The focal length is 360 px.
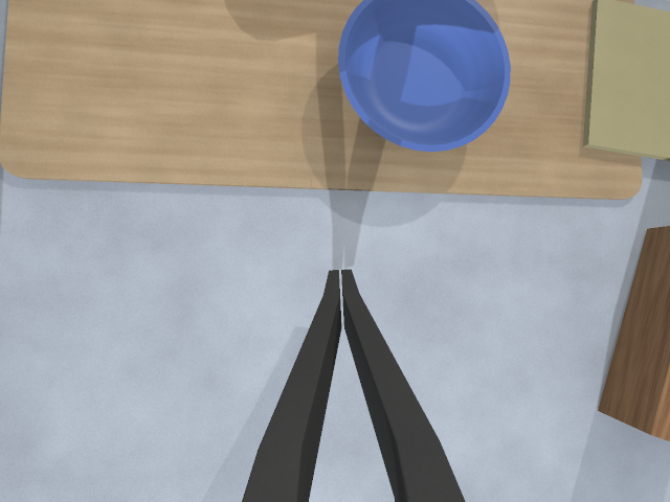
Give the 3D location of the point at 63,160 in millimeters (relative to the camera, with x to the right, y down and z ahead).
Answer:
(-119, -40, 155)

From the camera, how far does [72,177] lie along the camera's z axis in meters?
0.155

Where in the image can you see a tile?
(628,81)

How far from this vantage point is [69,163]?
6.12 inches

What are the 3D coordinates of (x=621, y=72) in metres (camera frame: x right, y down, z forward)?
(0.149, -0.093, 0.184)

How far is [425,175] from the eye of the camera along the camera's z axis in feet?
0.568

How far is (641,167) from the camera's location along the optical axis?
186 mm

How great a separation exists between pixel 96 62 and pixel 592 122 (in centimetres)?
23.9

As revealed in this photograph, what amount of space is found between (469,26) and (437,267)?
0.115 metres

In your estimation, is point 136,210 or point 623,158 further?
point 623,158

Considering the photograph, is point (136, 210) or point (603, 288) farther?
point (603, 288)

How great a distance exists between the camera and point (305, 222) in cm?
16.8

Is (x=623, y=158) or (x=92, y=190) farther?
(x=623, y=158)

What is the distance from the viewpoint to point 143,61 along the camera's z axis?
0.531 feet

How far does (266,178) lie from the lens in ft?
0.540

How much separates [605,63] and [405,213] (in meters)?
0.132

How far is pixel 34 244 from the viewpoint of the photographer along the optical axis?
15.4 centimetres

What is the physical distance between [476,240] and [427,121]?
0.205 ft

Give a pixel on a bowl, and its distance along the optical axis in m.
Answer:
(424,70), 0.172 m
